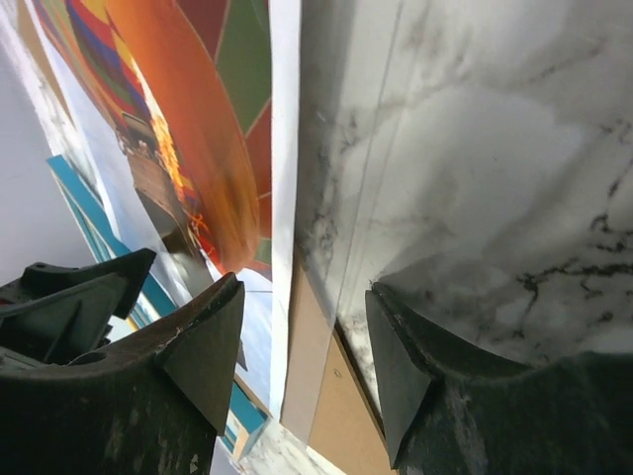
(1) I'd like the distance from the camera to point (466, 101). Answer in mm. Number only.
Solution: 89
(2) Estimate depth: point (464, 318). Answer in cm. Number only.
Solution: 12.3
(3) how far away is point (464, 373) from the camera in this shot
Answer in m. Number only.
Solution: 0.063
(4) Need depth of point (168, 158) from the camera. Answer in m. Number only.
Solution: 0.232
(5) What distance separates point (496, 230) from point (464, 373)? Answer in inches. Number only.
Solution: 1.9
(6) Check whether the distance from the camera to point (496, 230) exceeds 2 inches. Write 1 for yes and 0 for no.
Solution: 1
